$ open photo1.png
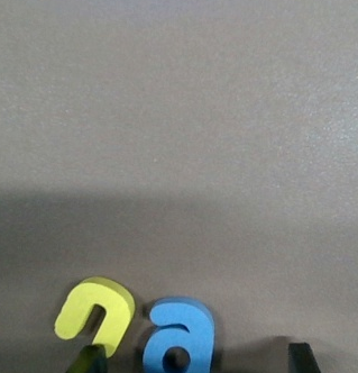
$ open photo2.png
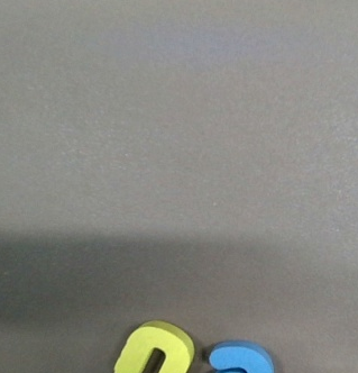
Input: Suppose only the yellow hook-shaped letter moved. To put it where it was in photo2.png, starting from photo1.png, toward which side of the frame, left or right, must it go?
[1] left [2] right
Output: [2] right
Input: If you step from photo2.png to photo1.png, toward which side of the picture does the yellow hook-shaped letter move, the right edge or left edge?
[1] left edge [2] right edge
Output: [1] left edge
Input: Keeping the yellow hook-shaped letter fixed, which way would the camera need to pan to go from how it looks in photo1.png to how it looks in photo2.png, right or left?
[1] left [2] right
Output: [1] left
